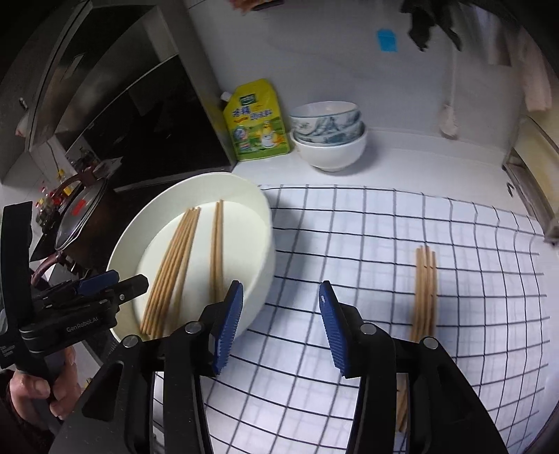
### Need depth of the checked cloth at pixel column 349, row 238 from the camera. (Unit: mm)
289 mm

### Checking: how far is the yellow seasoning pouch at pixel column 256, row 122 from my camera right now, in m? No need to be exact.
0.41 m

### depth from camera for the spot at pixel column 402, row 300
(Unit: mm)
220 mm

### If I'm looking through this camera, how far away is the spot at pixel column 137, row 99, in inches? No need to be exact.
13 in

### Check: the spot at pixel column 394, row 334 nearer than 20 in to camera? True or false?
true

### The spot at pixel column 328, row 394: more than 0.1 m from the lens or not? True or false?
true

